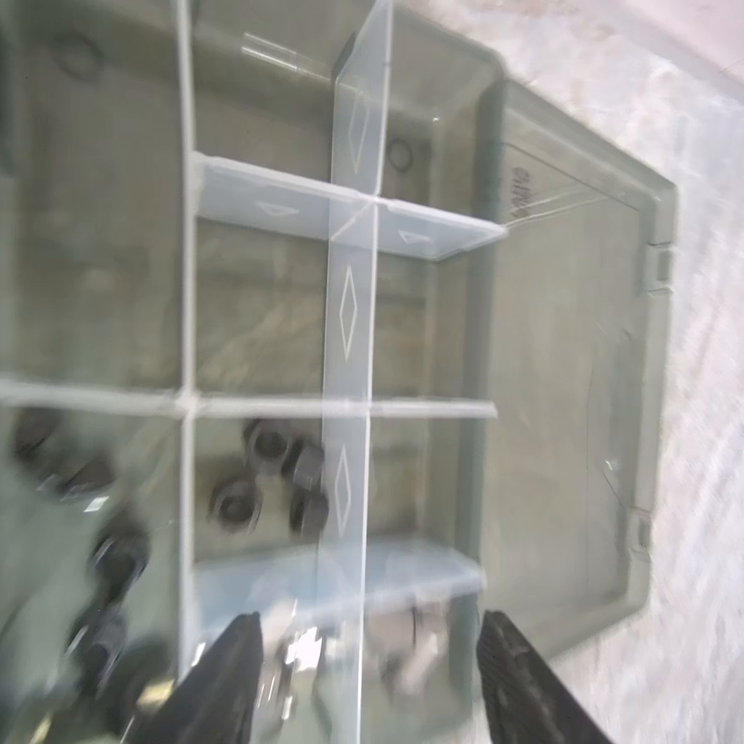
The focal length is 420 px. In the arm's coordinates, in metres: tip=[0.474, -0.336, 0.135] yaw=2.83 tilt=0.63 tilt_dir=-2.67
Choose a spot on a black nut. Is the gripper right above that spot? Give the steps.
Black nut: at (236, 502)
Spot straight below the gripper: (255, 500)
Gap right in the picture ≈ -0.008 m
Gap up in the picture ≈ -0.001 m
Picture right, in the arm's axes = (cos(yaw), sin(yaw)) = (cos(2.83), sin(2.83)) = (-0.952, 0.307)
Picture up, in the arm's axes = (-sin(yaw), cos(yaw)) = (-0.307, -0.952)
Move = gap right × picture right + gap up × picture up = -0.008 × (-0.952, 0.307) + (-0.001) × (-0.307, -0.952) = (0.008, -0.002) m
Goal = tip + move = (0.474, -0.336) + (0.008, -0.002) = (0.482, -0.338) m
Distance to move = √(0.008² + (-0.002)²) = 0.008 m
Lined up (within 0.02 m)? 0.008 < 0.02, so yes
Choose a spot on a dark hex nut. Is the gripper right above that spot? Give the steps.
Dark hex nut: at (306, 458)
Spot straight below the gripper: (255, 500)
Gap right in the picture ≈ 0.024 m
Gap up in the picture ≈ 0.017 m
Picture right, in the arm's axes = (cos(yaw), sin(yaw)) = (cos(2.83), sin(2.83)) = (-0.952, 0.307)
Picture up, in the arm's axes = (-sin(yaw), cos(yaw)) = (-0.307, -0.952)
Move = gap right × picture right + gap up × picture up = 0.024 × (-0.952, 0.307) + 0.017 × (-0.307, -0.952) = (-0.028, -0.009) m
Goal = tip + move = (0.474, -0.336) + (-0.028, -0.009) = (0.446, -0.345) m
Distance to move = √((-0.028)² + (-0.009)²) = 0.029 m
Lined up (within 0.02 m)? 0.029 ≥ 0.02, so no
